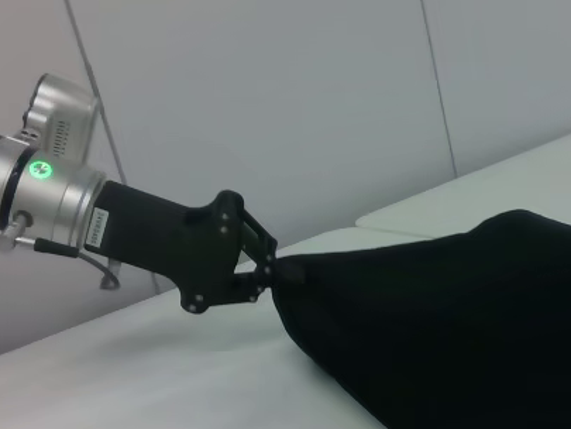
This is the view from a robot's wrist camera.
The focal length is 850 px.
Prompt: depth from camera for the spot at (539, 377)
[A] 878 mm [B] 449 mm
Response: B

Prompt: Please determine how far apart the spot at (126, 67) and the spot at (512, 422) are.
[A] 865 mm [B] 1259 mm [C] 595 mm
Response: C

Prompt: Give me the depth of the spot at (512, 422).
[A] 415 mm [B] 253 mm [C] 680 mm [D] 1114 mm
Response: A

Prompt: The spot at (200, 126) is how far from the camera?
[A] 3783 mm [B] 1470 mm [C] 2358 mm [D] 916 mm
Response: D

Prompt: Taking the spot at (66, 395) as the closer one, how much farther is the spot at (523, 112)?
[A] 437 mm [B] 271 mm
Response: A

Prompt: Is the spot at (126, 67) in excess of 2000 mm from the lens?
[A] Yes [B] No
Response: B

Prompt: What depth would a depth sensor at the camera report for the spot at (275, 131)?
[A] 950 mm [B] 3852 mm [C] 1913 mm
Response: A

